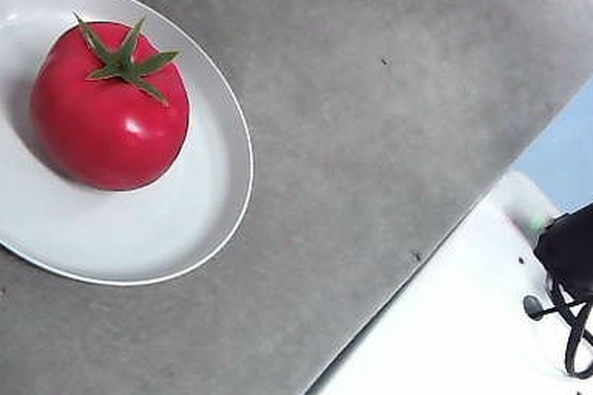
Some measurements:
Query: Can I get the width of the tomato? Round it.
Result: approx. 0.08m
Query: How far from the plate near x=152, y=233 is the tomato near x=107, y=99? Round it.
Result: approx. 0.09m
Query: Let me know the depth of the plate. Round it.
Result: approx. 0.39m
